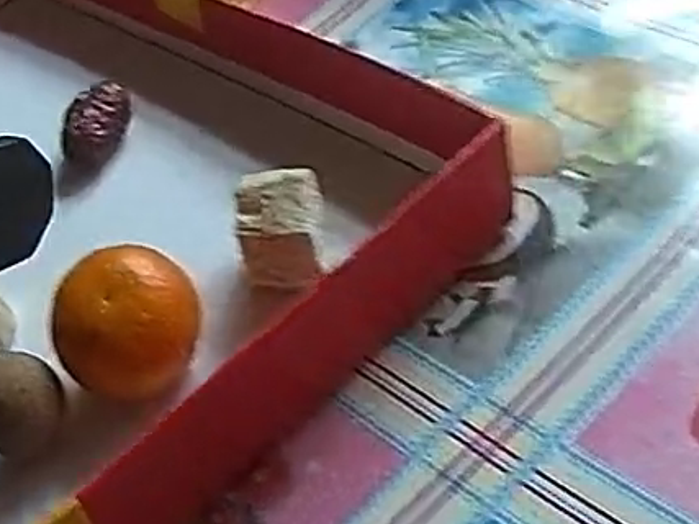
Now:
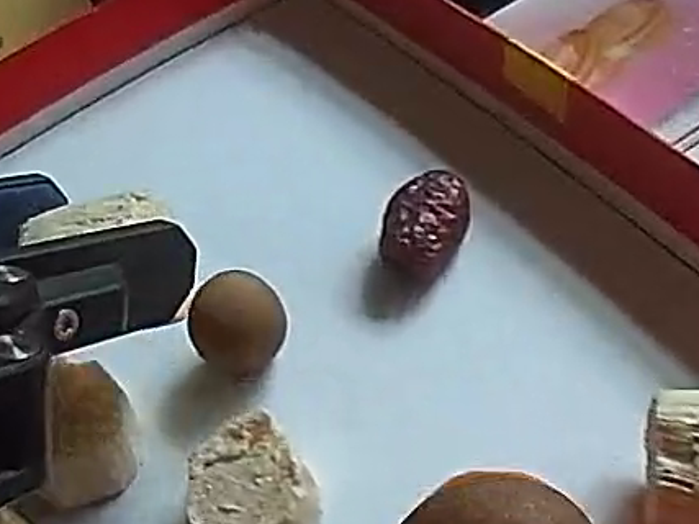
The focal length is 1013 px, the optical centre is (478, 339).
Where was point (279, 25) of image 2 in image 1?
[6, 22]
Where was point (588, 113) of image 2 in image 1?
[218, 17]
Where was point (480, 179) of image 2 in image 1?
[144, 89]
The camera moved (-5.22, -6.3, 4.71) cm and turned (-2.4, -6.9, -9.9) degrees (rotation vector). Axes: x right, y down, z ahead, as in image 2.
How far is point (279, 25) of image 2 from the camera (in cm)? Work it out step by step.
In image 1: (6, 22)
Lens distortion: too large to triangulate
Depth by eye ≈ 31.3 cm
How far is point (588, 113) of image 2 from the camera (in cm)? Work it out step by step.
In image 1: (218, 17)
Lens distortion: too large to triangulate
Depth by eye ≈ 23.5 cm
